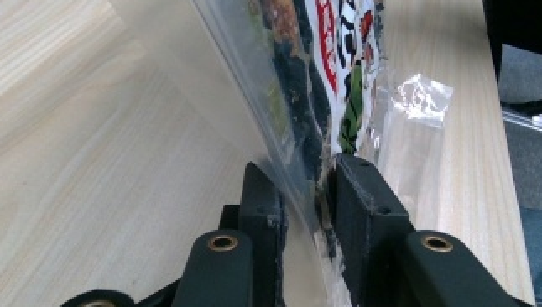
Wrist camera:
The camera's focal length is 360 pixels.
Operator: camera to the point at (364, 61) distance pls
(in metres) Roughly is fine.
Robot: 0.14 m
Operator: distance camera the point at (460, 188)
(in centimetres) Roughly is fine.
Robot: 20 cm
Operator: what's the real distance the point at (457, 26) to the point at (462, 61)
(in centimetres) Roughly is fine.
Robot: 5 cm
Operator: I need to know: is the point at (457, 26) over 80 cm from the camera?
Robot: Nope
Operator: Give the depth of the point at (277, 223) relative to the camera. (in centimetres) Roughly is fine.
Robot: 8 cm
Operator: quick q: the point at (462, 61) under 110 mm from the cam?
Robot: Nope
